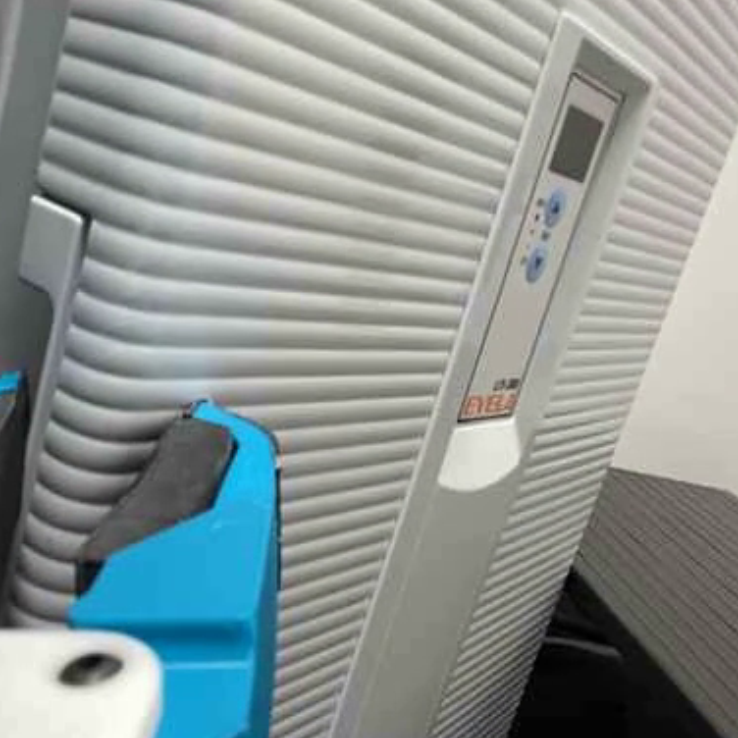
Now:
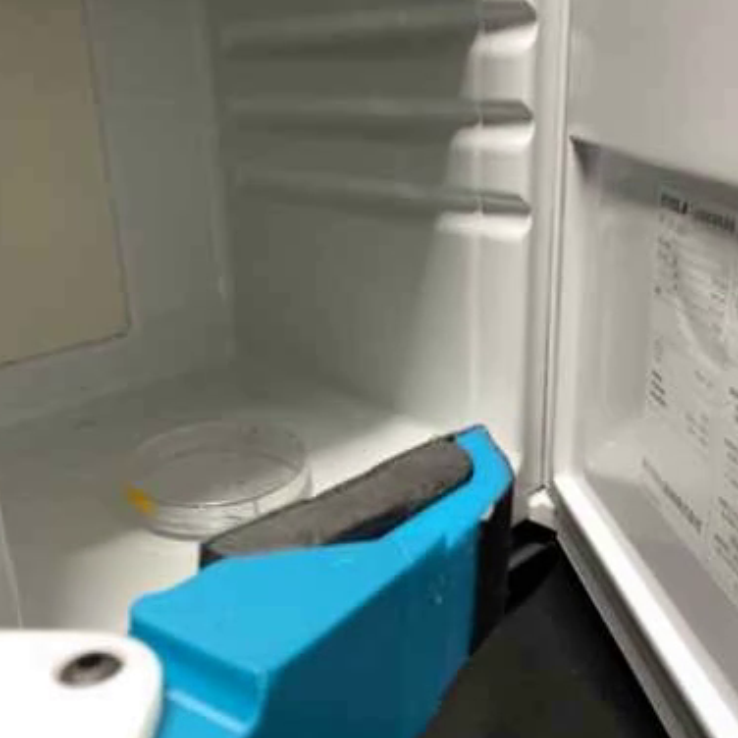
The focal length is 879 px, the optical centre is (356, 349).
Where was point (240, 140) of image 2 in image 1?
hidden
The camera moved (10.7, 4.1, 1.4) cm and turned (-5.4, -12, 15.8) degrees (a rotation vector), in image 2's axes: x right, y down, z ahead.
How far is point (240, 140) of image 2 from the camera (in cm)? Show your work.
Same point in image 1: hidden, so can't triangulate
Depth ~ 58.2 cm
